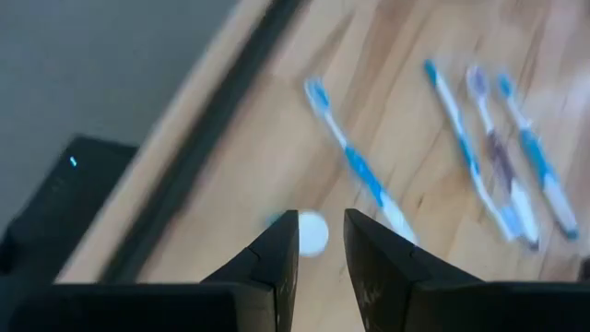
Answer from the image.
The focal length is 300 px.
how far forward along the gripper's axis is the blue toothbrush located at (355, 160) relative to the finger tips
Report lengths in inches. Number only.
5.7
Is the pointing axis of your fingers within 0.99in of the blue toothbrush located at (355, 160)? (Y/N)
N
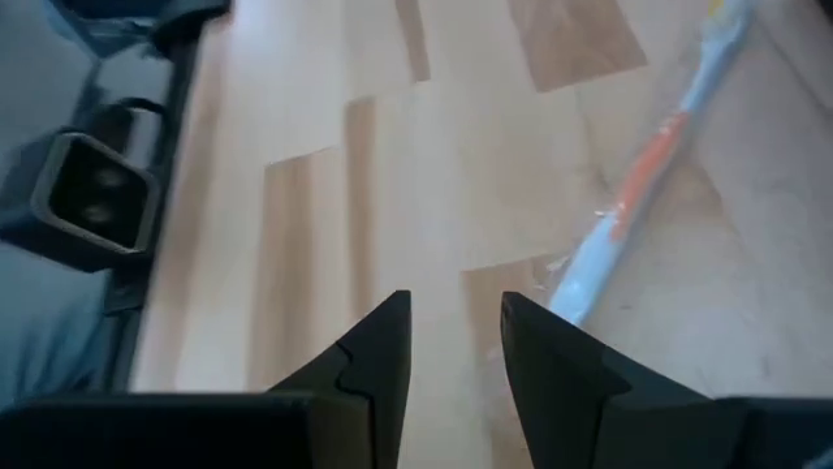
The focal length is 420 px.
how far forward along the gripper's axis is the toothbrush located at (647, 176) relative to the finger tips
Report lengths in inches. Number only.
2.1
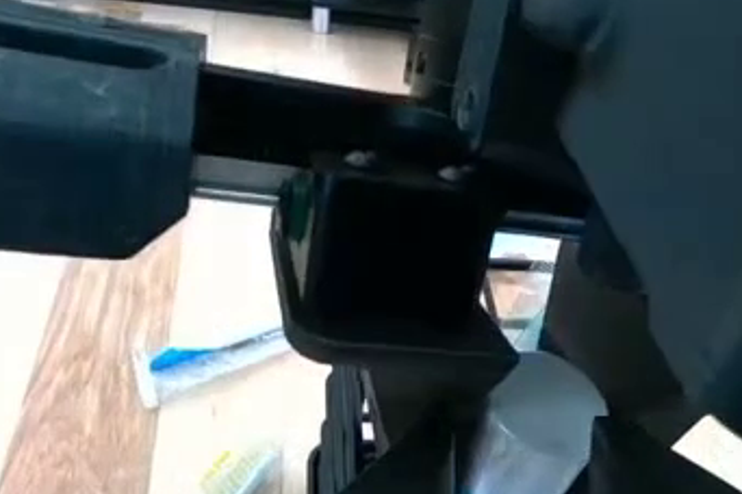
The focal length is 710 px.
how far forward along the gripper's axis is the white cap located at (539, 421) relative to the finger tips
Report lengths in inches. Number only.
0.2
